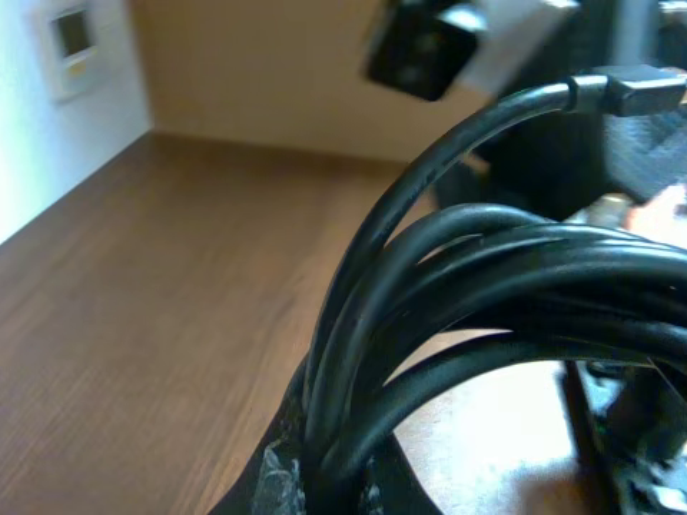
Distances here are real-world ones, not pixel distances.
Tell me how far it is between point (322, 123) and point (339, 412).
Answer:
About 34.2 inches.
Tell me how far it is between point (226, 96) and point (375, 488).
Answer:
About 36.8 inches.
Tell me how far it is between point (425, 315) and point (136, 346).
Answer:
About 19.5 inches.
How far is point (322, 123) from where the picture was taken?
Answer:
About 35.3 inches.
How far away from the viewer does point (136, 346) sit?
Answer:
About 19.9 inches.
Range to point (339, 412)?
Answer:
About 3.0 inches.
